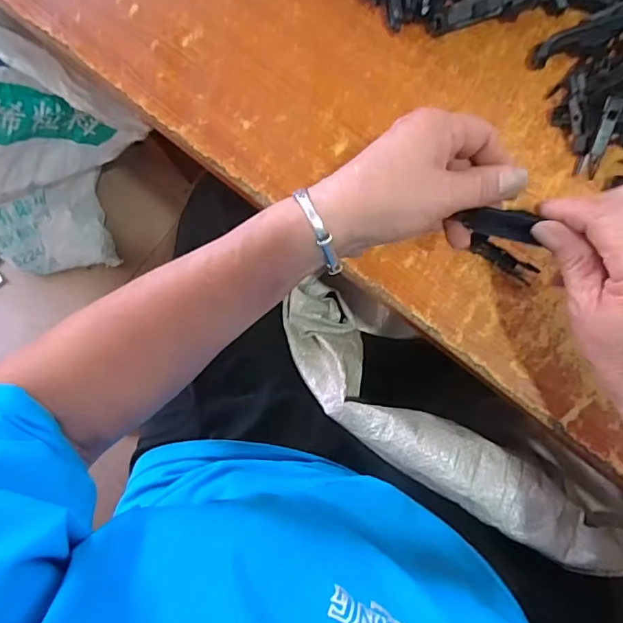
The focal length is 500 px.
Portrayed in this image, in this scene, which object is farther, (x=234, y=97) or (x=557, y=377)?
(x=234, y=97)

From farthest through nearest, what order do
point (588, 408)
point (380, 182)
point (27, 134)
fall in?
point (27, 134) → point (588, 408) → point (380, 182)

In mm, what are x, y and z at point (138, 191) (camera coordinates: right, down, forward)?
(-354, -242, 1019)

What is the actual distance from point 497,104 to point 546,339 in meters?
0.18

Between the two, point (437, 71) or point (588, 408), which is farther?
point (437, 71)

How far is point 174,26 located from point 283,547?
1.359 feet

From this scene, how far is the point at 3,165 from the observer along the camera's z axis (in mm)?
816

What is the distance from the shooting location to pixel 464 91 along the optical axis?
0.40 meters

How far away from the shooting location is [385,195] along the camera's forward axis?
0.924 feet

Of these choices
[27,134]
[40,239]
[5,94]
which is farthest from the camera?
[40,239]

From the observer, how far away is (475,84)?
401 millimetres

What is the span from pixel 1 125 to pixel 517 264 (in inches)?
29.61

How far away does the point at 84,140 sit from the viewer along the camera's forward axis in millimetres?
867

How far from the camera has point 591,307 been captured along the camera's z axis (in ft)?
0.93

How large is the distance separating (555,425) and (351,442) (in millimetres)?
191

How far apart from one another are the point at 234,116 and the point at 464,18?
0.629 ft

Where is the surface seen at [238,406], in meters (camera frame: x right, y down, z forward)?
(-0.069, 0.089, 0.468)

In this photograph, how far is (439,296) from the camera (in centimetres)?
37.9

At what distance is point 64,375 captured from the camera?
0.929ft

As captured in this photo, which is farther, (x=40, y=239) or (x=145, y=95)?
(x=40, y=239)

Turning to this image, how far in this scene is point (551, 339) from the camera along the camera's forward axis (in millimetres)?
369

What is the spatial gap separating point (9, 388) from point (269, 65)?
0.31 meters

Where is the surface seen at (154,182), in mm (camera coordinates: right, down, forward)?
(-320, -260, 1020)
